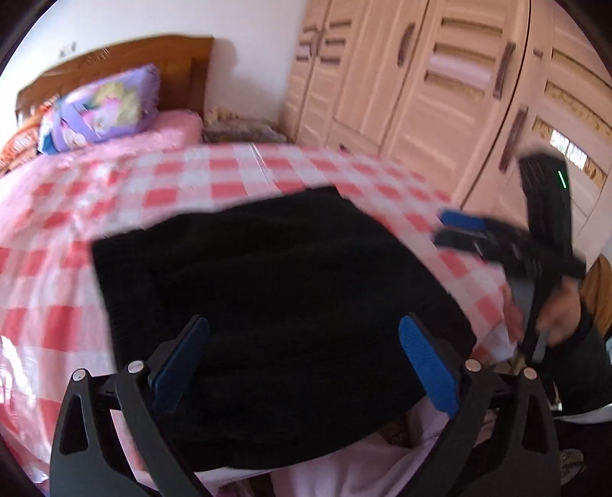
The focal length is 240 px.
- If I'm looking through this camera, how far away is the point at (182, 74)? Measure in cm. Round it.
- ~105 centimetres
- does the point at (244, 312) sit further than 41 centimetres away from the lens
- no
- Depth reading at the point at (138, 170)? Measure in cm. Round it.
- ~36 centimetres
- In this picture, how far from the camera is the point at (274, 211)? Measure in cm. Round it.
- ~30 centimetres
- What distance separates the point at (152, 148) from the camera? Measure in cm. Round it.
- ~68 centimetres
